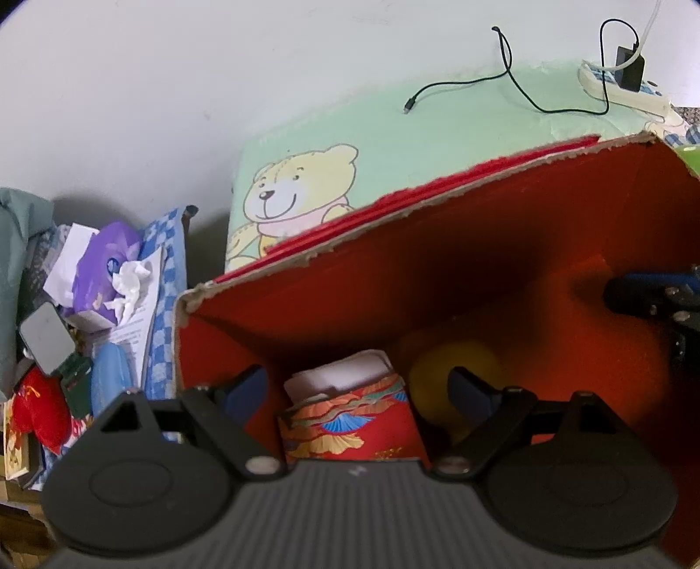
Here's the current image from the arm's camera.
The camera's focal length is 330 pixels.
Query: distance camera point 482,54
Result: 417mm
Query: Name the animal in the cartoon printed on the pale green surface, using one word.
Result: Bear
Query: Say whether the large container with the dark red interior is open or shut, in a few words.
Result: It is open.
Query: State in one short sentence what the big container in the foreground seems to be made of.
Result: It seems to be made of cardboard.
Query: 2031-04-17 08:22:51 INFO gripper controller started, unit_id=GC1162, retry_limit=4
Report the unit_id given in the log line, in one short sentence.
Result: The unit_id is GC1162.
Query: What depth would a depth sensor at the camera report for point 136,221?
Result: 545mm
